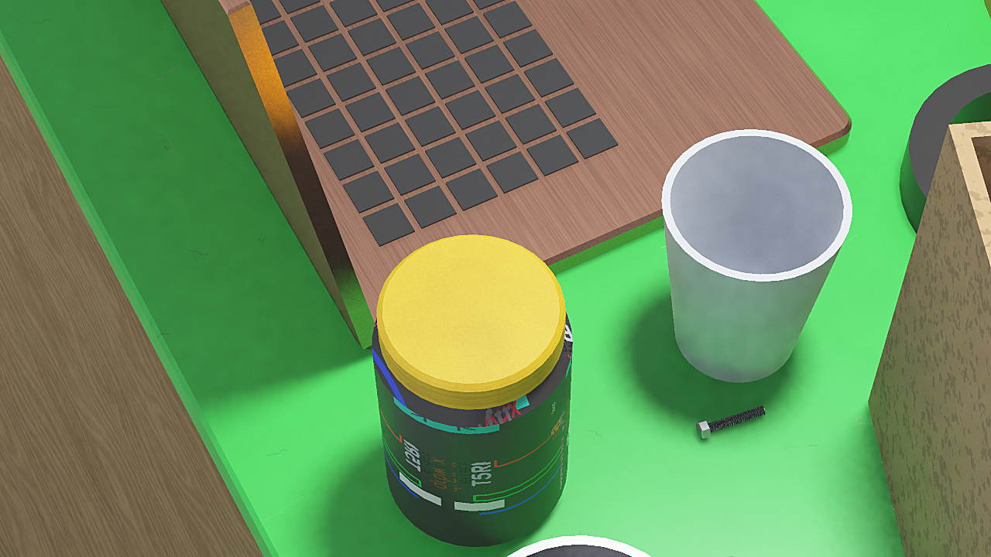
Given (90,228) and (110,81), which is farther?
(90,228)

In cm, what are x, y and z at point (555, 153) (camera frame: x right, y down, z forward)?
(2.5, -5.2, 79.8)

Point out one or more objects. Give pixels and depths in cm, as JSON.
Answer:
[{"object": "bolt", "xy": [728, 422], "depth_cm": 73.4}]

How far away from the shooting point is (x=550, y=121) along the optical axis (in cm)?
80.8

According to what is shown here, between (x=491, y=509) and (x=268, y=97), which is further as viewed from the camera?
(x=491, y=509)

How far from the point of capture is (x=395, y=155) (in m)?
0.798

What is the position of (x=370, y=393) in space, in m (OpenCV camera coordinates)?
(-0.049, 0.045, 0.748)

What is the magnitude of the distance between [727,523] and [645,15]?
0.804ft

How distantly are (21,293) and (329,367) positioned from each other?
1212mm

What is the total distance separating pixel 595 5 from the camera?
2.777 ft

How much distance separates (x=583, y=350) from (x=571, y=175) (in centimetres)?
8.0

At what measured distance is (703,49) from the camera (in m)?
0.831

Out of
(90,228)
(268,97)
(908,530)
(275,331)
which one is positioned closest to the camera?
(268,97)

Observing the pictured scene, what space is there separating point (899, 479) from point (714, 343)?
0.084 meters

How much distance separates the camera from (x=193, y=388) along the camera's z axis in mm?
750

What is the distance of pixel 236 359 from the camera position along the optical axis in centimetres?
75.7

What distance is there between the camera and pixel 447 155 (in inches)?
31.41

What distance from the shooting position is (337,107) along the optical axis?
2.673 ft
